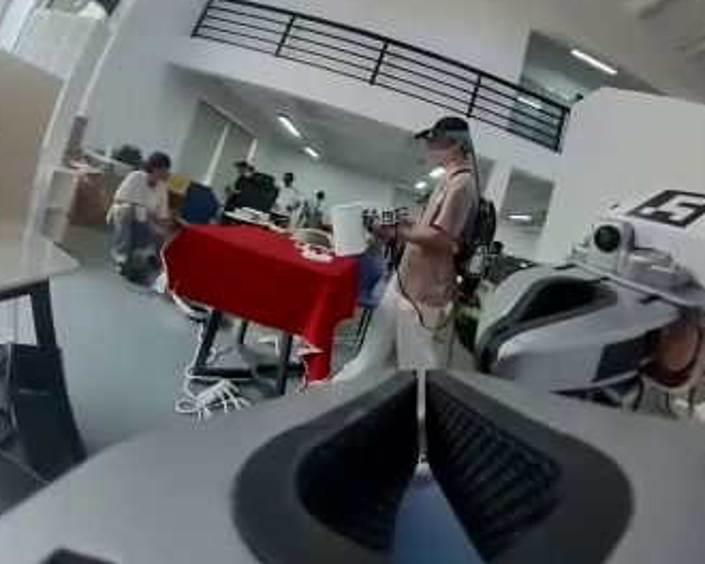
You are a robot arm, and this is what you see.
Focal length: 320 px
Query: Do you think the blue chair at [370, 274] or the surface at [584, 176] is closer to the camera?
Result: blue chair at [370, 274]
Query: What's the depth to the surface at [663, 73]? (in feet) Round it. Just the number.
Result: 11
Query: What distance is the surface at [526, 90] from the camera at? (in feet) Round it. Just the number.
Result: 12
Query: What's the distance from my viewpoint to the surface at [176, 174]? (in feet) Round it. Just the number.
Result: 17
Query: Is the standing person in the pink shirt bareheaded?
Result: No, that person is wearing a dark cap.
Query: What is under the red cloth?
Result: A table with dark legs is under the red cloth.
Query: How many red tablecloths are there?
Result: There is one red tablecloth.
